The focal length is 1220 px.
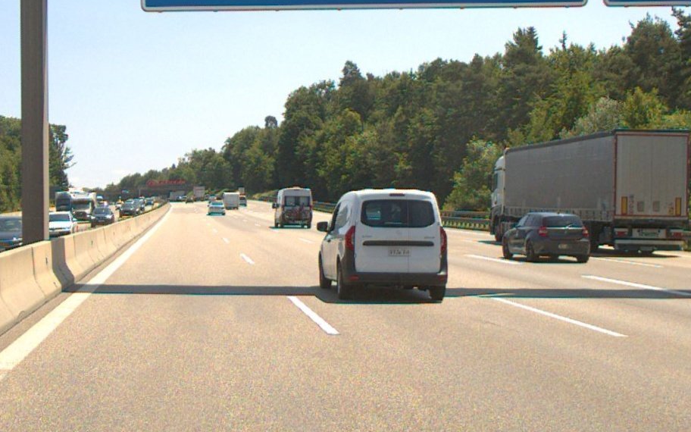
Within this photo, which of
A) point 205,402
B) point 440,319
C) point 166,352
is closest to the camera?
point 205,402

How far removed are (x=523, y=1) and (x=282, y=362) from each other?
14.9m

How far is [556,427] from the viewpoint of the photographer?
8.73 m

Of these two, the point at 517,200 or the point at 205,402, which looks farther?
the point at 517,200

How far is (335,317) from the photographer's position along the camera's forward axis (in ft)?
55.4

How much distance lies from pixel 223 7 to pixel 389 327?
10.6m

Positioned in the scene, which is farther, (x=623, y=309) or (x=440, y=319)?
(x=623, y=309)

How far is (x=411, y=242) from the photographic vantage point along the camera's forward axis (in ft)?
62.6

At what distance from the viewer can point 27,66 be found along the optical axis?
2415 cm

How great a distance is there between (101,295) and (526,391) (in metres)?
10.8

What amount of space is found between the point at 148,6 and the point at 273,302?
7814 mm

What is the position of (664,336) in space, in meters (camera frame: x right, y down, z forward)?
(3.74, 1.36, 14.94)

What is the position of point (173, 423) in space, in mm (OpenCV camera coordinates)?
(-1206, 1383, 8496)

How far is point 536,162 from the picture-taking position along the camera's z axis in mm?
50780

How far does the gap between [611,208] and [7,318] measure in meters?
30.5

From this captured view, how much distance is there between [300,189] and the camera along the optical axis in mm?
78670

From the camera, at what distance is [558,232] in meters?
34.7

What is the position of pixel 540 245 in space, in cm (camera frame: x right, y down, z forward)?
(549, 78, 3550)

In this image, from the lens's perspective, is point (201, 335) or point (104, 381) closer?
point (104, 381)

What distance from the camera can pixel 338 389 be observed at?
10.4 metres

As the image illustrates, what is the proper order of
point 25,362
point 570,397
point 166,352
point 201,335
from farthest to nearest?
point 201,335 → point 166,352 → point 25,362 → point 570,397

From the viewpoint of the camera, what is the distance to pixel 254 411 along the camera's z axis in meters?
9.12

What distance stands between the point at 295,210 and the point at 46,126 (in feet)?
177
